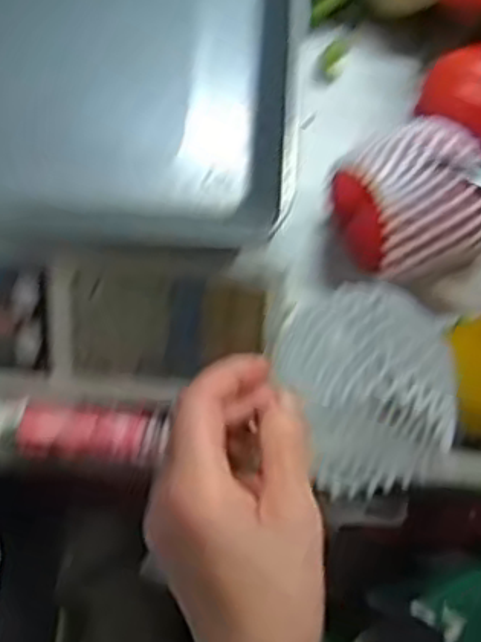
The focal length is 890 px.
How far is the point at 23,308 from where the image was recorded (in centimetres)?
53.1

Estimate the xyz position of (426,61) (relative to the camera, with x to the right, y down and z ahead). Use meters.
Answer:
(0.136, -0.189, 0.641)

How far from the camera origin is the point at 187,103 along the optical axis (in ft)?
1.730

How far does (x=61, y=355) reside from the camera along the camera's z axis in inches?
21.44

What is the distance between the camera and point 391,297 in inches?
19.37

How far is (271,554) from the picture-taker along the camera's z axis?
338 millimetres

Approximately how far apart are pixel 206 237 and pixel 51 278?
10.5 cm

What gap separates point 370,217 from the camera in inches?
21.58

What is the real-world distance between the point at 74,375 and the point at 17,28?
0.207m

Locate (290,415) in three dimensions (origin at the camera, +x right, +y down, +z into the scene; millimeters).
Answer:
(21, 39, 375)

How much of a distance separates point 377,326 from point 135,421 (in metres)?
0.167

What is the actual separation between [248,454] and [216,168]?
0.188m

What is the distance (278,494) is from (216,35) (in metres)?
0.302

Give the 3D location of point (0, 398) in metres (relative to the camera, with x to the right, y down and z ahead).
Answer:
(-0.146, 0.047, 0.557)

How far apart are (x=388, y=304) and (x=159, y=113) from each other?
177 mm

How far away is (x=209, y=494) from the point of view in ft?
1.125

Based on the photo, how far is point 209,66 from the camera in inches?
20.95

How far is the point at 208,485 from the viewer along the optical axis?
0.344 m
